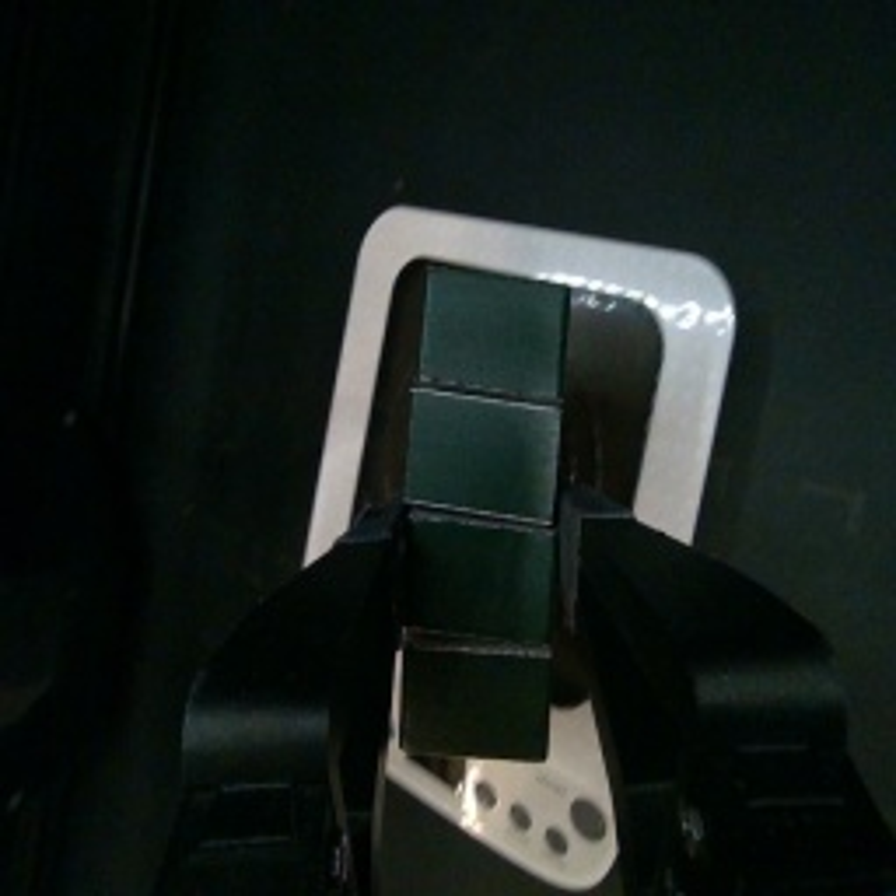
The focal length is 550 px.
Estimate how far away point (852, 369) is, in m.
0.187
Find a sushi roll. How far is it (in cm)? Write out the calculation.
Position in the image: (488, 491)
Edge pixels: (410, 510), (557, 516)
Size in pixels = sqrt((557 - 410)^2 + (516 - 510)^2) = 147 px
True size ≈ 3.5 cm
Distance = focal length * true size / size in pixels = 550 * 3.5 / 147 = 13.1 cm
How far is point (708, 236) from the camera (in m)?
0.210
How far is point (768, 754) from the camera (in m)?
0.072
